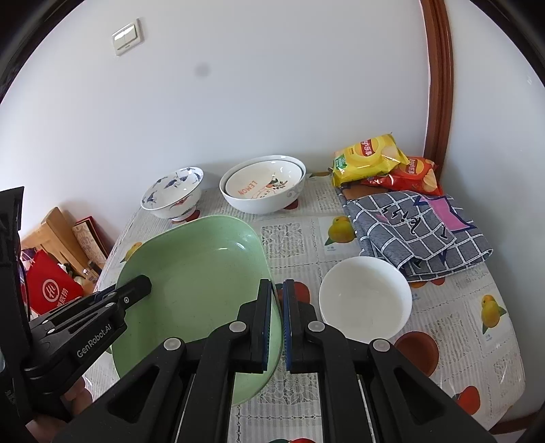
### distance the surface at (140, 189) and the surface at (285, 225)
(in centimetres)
51.4 centimetres

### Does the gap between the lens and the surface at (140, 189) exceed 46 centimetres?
Yes

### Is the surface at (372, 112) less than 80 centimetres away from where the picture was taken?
Yes

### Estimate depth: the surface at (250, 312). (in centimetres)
8.9 centimetres

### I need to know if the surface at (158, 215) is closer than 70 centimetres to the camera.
Yes

